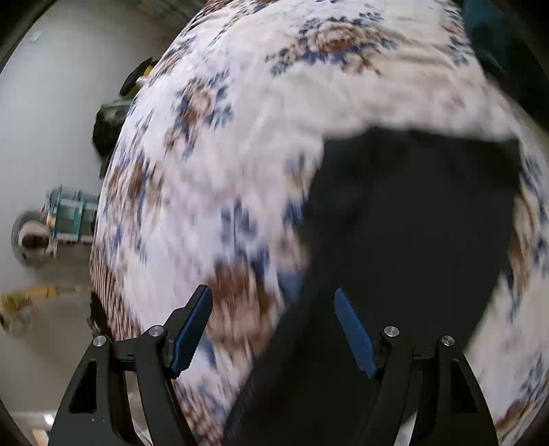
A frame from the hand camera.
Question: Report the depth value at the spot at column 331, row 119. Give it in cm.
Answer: 14.1cm

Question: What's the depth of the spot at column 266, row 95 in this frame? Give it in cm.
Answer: 17.3cm

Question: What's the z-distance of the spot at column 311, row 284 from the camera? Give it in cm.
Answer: 14.0cm

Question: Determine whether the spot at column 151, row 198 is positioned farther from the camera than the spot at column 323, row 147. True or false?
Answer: true

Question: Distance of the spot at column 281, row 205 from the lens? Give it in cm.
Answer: 15.9cm

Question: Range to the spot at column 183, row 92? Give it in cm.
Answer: 25.1cm

